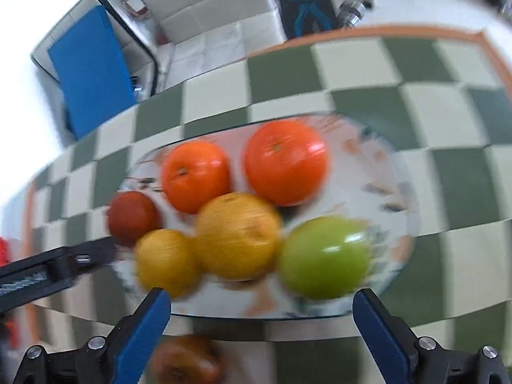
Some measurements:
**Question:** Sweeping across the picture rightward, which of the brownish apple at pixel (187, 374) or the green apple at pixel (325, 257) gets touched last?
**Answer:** the green apple

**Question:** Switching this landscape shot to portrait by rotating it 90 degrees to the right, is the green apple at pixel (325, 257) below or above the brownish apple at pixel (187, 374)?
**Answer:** below

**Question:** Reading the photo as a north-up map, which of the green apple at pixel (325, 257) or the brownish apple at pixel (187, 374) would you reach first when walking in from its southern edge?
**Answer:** the brownish apple

